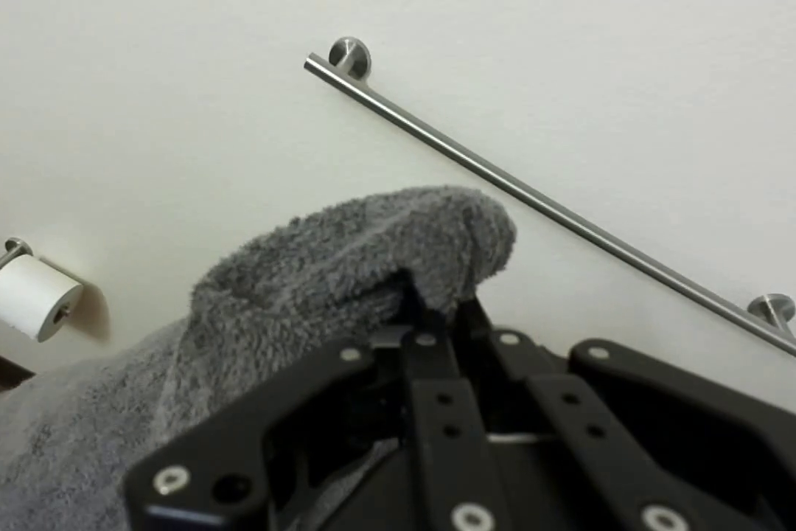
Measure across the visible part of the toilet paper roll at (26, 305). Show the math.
Physical size ≈ 11.5 cm
Endpoints: (14, 327), (48, 266)
Apparent size = √((48 − 14)² + (327 − 266)²) = 70 px
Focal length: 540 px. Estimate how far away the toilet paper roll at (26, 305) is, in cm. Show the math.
Depth = focal length × physical size / apparent size = 540 × 11.5 / 70 = 88.7 cm
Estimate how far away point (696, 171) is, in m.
0.595
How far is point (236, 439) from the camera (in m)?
0.095
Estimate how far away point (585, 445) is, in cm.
8.7
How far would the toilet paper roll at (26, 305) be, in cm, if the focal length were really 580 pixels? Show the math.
Depth = focal length × physical size / apparent size = 580 × 11.5 / 70 = 95.3 cm
